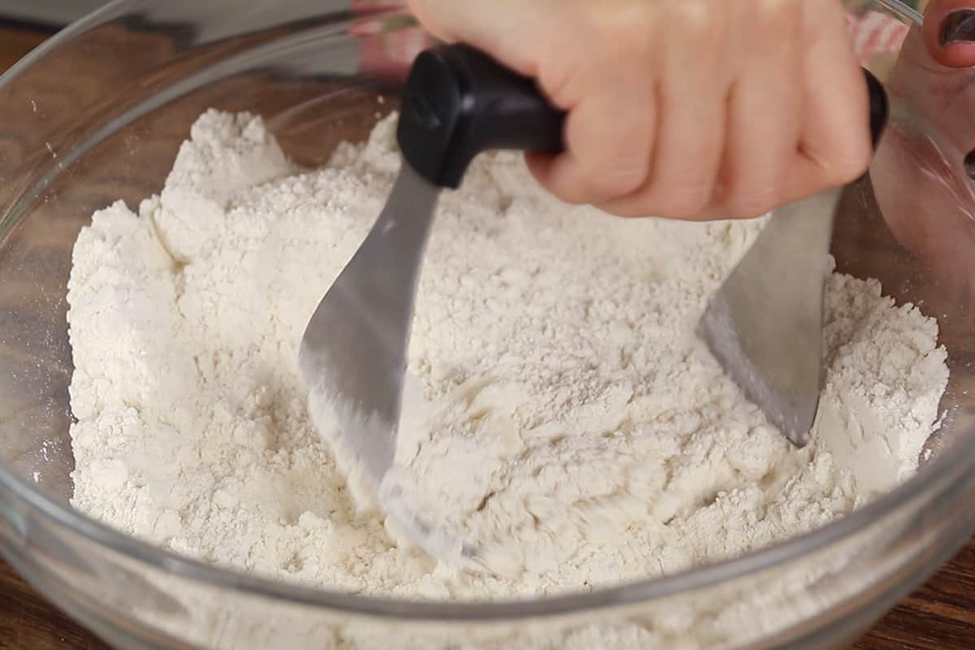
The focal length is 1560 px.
The handle grip located at 494,114 lies at roughly three hundred thirty-four millimetres from the camera.
Measured from the camera, the metal blade located at 375,358 is three hundred eighty-eight millimetres away.
The metal blade located at 375,358 and the spot at 200,166 sit about one hundred five millimetres from each other.
From where the picture was taken, the spot at 200,166 is about four hundred fifty-seven millimetres away.
